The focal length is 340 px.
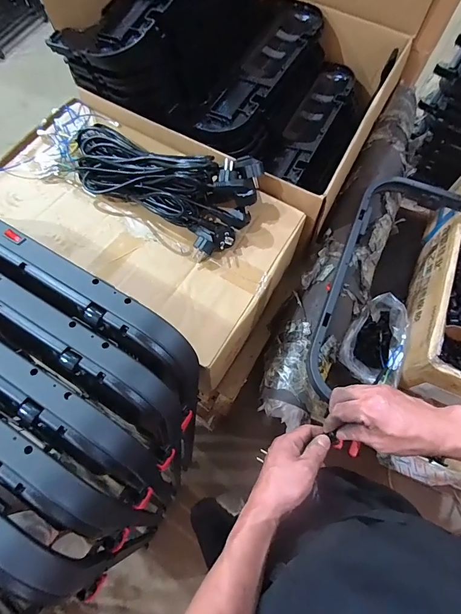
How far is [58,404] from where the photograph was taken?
37.4cm

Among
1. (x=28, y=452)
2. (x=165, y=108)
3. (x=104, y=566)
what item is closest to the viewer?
(x=28, y=452)

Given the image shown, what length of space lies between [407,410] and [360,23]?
91.1 cm

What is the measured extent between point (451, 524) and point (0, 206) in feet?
5.40

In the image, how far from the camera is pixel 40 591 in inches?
12.91

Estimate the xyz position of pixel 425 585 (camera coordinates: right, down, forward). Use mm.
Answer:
(139, 199, 244)

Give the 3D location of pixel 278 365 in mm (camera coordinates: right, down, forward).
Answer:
(84, 102, 596)

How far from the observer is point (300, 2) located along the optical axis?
841mm

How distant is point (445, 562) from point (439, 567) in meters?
0.01

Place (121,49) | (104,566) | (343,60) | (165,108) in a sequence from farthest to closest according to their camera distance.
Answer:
(343,60), (165,108), (121,49), (104,566)

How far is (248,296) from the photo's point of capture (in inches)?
22.19

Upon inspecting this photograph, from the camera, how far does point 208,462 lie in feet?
4.20

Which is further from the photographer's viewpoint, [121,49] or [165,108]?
[165,108]

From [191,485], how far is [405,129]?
4.255 ft

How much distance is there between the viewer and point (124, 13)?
61.4cm

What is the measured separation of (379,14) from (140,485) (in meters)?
1.08

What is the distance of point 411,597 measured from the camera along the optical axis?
0.767ft

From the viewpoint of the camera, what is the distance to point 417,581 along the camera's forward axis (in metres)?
0.25

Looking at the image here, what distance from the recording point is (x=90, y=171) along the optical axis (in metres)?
0.62

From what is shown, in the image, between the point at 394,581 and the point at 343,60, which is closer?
the point at 394,581

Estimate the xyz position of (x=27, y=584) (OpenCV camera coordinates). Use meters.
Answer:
(-0.190, 0.261, 0.321)

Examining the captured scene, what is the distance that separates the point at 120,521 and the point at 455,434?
0.45 m

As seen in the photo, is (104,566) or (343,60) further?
(343,60)
